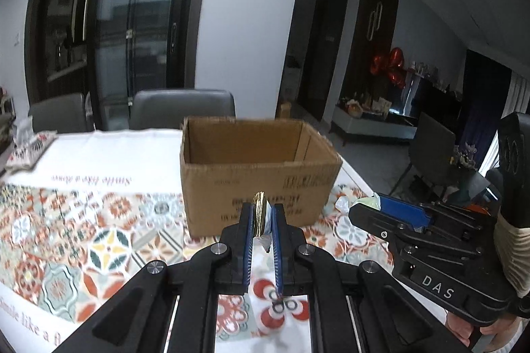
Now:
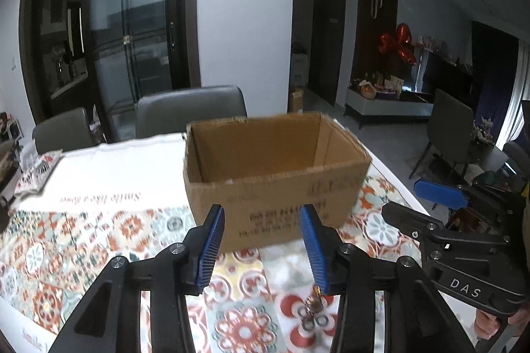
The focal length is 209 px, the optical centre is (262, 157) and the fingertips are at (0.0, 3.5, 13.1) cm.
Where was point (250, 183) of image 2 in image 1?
[236, 168]
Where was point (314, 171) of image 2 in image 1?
[291, 165]
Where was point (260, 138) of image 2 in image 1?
[247, 137]
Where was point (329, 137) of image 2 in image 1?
[308, 142]
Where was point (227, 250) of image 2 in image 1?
[208, 234]
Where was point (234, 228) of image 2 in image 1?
[217, 211]
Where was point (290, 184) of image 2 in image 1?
[269, 174]
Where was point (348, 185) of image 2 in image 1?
[320, 183]
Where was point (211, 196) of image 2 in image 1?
[201, 177]
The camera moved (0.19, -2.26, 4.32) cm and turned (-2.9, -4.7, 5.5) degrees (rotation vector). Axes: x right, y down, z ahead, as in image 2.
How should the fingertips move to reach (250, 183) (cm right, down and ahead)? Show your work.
Same point in image 1: (236, 168)
Lens distortion: small
Without the rotation = (236, 168) rotated by (2.9, 4.7, -5.5) degrees = (254, 159)
Disparity in y = 159 - 183 = -24 px
Pixels from centre = 159 - 157 = 2 px
Depth = (focal length * move down - pixels from centre * move ahead) / disparity = (209 * (-2.26) - 2 * 4.32) / (-24) = (-472.34 - 8.64) / (-24) = -480.98 / (-24) = 20.0 cm
Right of the camera = (x - centre x) * depth / focal length = (250 - 262) * 20.0 / 209 = -1.1 cm
Down from the camera = (y - centre y) * depth / focal length = (183 - 157) * 20.0 / 209 = 2.5 cm
Offset = (right, down, depth) - fingertips = (-1.1, 2.5, 20.0) - (0.0, 3.5, 13.1) = (-1.1, -1.0, 6.9) cm
Is that point where the fingertips would close? no
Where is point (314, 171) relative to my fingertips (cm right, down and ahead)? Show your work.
Same point in image 1: (291, 165)
Lens distortion: small
Without the rotation = (291, 165) rotated by (2.9, 4.7, -5.5) degrees = (309, 151)
Disparity in y = 151 - 171 = -20 px
Pixels from centre = 151 - 157 = -6 px
Depth = (focal length * move down - pixels from centre * move ahead) / disparity = (209 * (-2.26) - (-6) * 4.32) / (-20) = (-472.34 - (-25.92)) / (-20) = -446.42 / (-20) = 22.3 cm
Right of the camera ≈ 5.8 cm
Down from the camera ≈ 1.6 cm
Offset = (right, down, depth) - fingertips = (5.8, 1.6, 22.3) - (0.0, 3.5, 13.1) = (5.8, -1.9, 9.2) cm
Is that point where the fingertips would close? no
